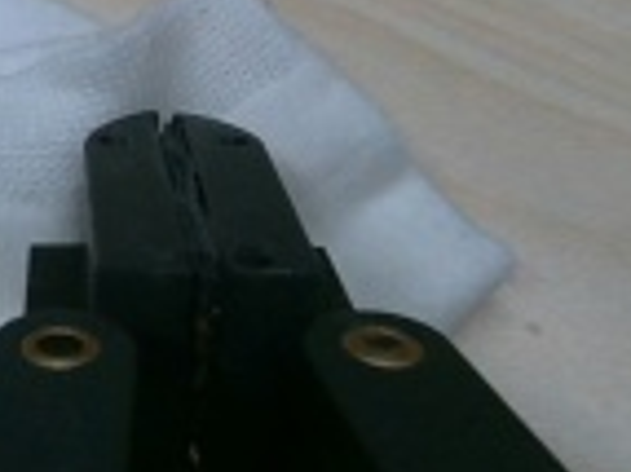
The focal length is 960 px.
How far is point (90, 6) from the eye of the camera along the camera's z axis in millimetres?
128

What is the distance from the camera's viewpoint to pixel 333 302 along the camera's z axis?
7.7 cm

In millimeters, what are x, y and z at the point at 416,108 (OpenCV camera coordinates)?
(12, -17, 129)

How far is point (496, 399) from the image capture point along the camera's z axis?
6.8 centimetres

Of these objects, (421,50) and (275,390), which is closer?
(275,390)

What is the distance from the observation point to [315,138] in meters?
0.096

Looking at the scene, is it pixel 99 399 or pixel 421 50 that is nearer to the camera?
pixel 99 399

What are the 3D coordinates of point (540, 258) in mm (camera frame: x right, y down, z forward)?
(25, 2, 124)

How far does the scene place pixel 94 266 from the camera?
7.1cm

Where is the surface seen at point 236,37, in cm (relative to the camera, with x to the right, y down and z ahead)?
(-0.8, -2.0, 9.7)

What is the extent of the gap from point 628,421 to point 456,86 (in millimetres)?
44

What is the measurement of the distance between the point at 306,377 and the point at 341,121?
35 millimetres

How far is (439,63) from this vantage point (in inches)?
5.18

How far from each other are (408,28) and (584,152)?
0.088ft

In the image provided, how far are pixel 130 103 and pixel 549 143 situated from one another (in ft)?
0.192

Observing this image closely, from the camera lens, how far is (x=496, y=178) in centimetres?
12.7

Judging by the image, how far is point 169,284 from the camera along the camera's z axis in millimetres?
71

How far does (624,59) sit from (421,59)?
0.026 meters

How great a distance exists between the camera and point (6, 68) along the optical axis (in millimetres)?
94

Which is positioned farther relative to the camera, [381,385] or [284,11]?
[284,11]
